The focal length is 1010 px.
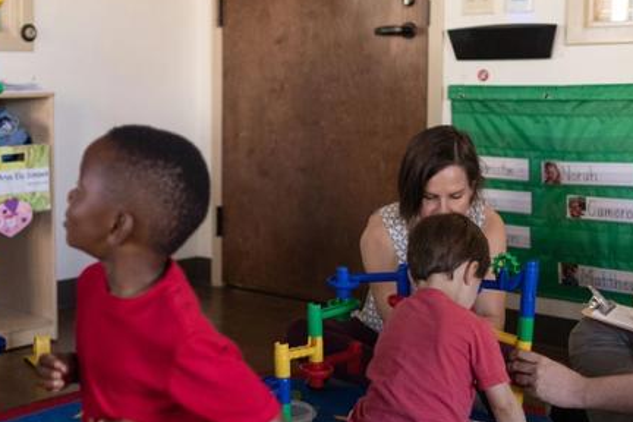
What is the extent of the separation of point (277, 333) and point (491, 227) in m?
1.09

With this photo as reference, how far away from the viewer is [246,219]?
4.49 meters

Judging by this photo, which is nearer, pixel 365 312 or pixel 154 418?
pixel 154 418

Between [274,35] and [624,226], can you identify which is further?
[274,35]

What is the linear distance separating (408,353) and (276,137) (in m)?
2.22

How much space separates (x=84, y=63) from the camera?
4068 millimetres

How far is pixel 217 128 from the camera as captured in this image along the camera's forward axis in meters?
4.55

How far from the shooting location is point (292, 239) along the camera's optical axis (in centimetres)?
433

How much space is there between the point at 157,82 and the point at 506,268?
211 cm

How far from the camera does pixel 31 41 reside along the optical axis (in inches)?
150

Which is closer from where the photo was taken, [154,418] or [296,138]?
[154,418]

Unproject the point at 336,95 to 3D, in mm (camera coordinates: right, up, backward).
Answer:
(74, 467, -4133)

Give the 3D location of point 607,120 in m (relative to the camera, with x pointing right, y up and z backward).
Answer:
(0.94, 0.30, -3.51)

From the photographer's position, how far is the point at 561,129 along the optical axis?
3599mm

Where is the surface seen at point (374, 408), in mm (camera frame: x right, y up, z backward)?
(122, -438, -2325)

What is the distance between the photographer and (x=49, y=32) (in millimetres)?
3909

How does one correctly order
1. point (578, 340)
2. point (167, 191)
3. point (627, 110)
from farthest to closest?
point (627, 110), point (578, 340), point (167, 191)

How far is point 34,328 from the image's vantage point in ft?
11.3

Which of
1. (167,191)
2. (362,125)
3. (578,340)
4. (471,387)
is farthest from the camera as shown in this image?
(362,125)

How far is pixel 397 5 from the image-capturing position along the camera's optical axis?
394cm

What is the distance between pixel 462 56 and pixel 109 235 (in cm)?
265

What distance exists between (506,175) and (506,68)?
0.38m

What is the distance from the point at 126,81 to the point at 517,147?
5.35 feet
